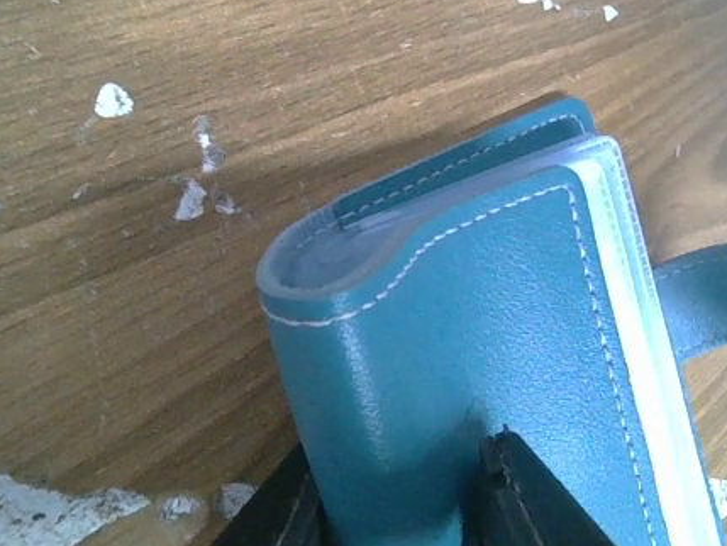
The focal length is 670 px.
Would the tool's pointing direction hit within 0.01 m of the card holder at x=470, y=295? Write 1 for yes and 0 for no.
0
